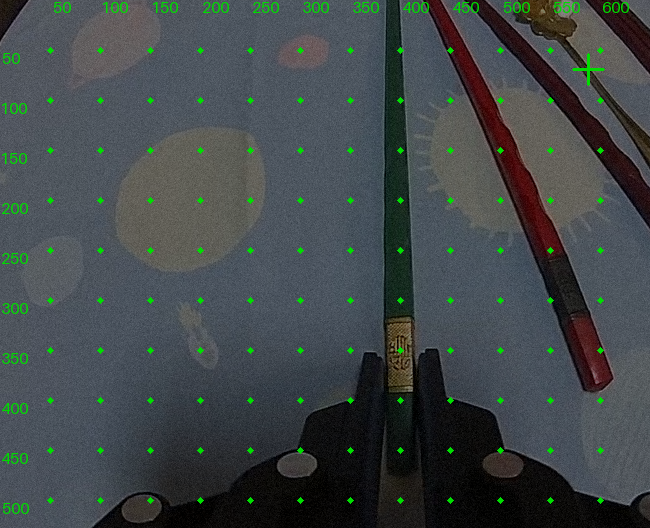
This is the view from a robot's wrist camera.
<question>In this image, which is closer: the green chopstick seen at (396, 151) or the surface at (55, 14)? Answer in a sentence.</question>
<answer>Of the two, the green chopstick seen at (396, 151) and the surface at (55, 14), the one nearest the camera is the green chopstick seen at (396, 151).</answer>
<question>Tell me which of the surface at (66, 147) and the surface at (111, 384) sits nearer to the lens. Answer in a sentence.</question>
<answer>Measured from the camera, the closer of the surface at (66, 147) and the surface at (111, 384) is the surface at (111, 384).</answer>
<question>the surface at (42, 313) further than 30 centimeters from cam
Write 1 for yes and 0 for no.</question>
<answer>0</answer>
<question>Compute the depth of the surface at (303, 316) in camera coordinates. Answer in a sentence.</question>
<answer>The surface at (303, 316) appears at a camera distance of 13.7 centimeters.</answer>
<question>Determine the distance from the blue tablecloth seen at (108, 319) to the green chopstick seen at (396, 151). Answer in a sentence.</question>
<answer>The vector from the blue tablecloth seen at (108, 319) to the green chopstick seen at (396, 151) has a length of 10.3 centimeters.</answer>
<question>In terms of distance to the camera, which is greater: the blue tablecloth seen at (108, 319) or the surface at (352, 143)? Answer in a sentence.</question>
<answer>From the camera's viewpoint, the farther of the blue tablecloth seen at (108, 319) and the surface at (352, 143) is the surface at (352, 143).</answer>
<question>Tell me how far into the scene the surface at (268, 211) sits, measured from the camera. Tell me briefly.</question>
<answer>The surface at (268, 211) is at a depth of 15.2 centimeters.</answer>
